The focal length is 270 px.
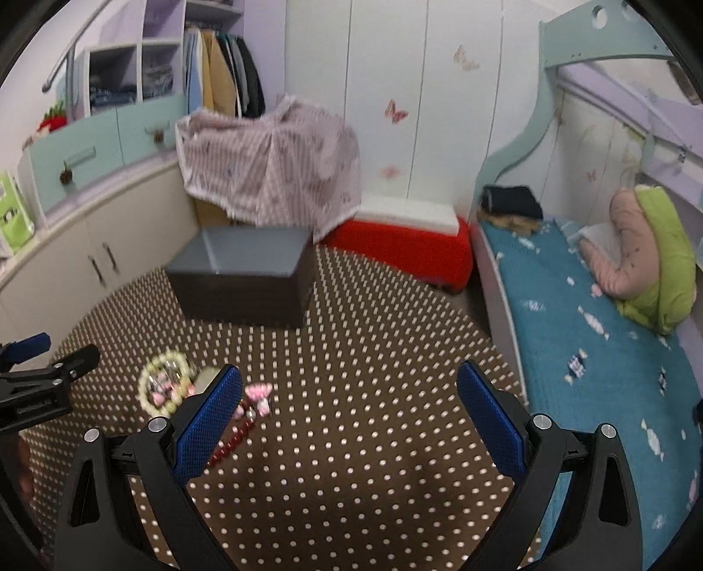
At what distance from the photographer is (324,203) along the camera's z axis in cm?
115.8

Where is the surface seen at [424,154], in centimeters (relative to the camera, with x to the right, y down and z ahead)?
(43.1, -76.0, 131.6)

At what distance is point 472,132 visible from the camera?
45.50 inches

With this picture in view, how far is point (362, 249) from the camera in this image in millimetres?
1369

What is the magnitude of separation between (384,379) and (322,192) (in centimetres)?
101.5

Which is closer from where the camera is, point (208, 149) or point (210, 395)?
point (210, 395)

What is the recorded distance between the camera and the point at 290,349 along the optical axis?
25.0cm

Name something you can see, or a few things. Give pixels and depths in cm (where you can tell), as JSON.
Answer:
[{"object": "red stool", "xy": [404, 251], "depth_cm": 131.7}, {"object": "blue sheet", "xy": [593, 352]}, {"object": "box", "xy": [246, 277], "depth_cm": 22.7}]

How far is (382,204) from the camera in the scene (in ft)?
4.585

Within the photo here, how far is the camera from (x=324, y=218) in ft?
3.815

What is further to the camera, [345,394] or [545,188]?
[545,188]

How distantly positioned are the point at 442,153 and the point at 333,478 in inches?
60.32

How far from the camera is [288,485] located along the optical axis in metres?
0.152

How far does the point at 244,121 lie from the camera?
3.249 ft

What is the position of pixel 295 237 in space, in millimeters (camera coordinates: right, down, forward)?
(-54, -58, 282)

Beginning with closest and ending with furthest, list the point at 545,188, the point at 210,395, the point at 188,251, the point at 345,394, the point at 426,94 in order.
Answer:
the point at 210,395
the point at 345,394
the point at 188,251
the point at 426,94
the point at 545,188

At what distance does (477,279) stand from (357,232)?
74.5 cm

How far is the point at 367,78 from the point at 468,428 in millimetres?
1554
